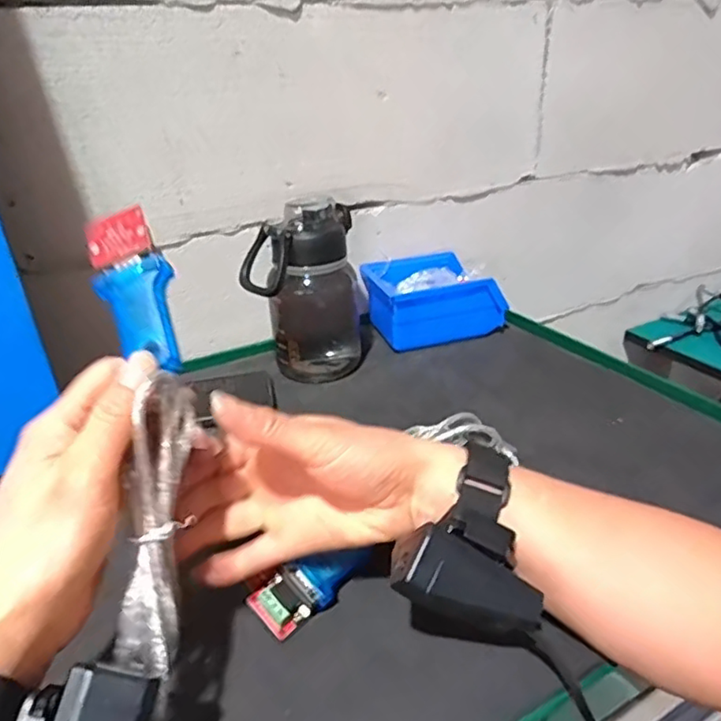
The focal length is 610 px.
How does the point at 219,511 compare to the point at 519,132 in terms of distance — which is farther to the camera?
the point at 519,132

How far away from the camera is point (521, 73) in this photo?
73.1 centimetres

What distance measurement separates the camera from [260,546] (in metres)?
0.342

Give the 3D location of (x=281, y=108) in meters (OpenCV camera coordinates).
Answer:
(-0.079, -0.250, 0.608)

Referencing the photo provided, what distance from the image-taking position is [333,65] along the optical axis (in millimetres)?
621

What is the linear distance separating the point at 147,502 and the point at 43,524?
0.047 metres

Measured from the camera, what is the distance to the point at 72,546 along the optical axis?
0.237 metres

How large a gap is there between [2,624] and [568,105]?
1.376 metres

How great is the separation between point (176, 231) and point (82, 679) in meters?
0.452

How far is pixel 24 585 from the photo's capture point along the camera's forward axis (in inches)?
8.89

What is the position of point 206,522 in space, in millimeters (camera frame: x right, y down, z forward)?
(-88, 93, 350)

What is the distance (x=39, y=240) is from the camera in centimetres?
54.2

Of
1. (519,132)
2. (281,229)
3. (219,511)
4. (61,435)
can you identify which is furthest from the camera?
(519,132)

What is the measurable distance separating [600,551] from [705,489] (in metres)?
0.207

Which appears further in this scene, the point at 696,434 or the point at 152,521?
the point at 696,434

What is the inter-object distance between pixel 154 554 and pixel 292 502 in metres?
0.089

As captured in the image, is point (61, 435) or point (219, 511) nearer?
point (61, 435)

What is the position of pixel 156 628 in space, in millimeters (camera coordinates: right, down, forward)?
(-88, 115, 263)

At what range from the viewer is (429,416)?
1.850ft

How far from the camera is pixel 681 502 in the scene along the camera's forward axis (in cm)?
45.9

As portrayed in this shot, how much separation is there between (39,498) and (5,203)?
38.2 centimetres

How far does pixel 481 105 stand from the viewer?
2.398ft

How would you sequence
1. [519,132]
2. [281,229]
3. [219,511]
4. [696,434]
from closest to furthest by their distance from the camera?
[219,511] < [696,434] < [281,229] < [519,132]
